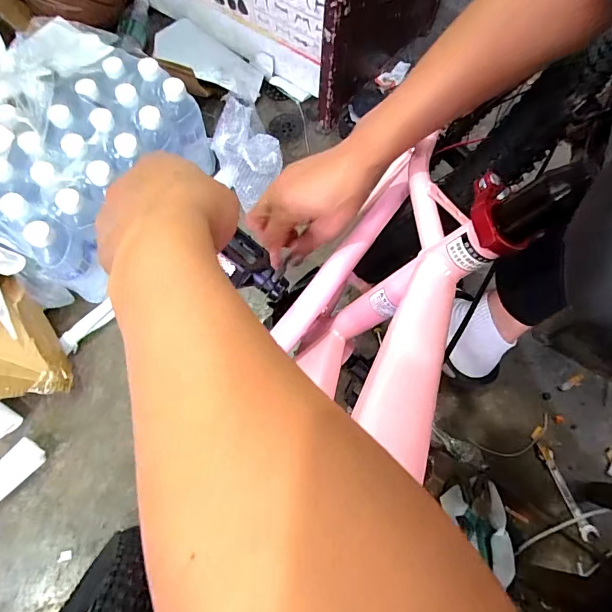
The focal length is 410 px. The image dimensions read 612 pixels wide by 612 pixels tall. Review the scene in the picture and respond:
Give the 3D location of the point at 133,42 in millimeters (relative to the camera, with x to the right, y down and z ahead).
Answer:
(-377, -576, 881)

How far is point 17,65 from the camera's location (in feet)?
1.911

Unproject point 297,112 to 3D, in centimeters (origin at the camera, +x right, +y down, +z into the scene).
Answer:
(-2.0, -43.8, 91.9)

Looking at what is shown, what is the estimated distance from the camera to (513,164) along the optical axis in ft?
1.211

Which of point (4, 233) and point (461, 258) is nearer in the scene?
point (461, 258)

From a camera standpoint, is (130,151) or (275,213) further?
(130,151)

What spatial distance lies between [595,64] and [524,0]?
14.3 centimetres

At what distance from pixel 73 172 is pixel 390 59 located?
78.8cm

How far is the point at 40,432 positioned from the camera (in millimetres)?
669

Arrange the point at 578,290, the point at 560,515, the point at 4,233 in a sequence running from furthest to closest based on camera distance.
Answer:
the point at 560,515, the point at 4,233, the point at 578,290

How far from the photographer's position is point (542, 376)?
0.719 metres

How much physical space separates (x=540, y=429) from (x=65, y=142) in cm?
87.0

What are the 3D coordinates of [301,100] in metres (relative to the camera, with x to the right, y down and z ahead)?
(-0.010, -0.466, 0.918)

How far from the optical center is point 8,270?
2.082 ft

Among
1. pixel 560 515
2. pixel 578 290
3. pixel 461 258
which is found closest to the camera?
pixel 578 290

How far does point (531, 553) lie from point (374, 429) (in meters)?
0.591

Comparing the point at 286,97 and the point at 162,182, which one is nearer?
the point at 162,182

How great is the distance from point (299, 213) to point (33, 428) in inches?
23.56

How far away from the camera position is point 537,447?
0.667 metres

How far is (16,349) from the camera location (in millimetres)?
680

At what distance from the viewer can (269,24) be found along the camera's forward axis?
0.815 m

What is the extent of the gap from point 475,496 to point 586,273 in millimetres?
600

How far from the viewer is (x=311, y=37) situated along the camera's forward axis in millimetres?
785
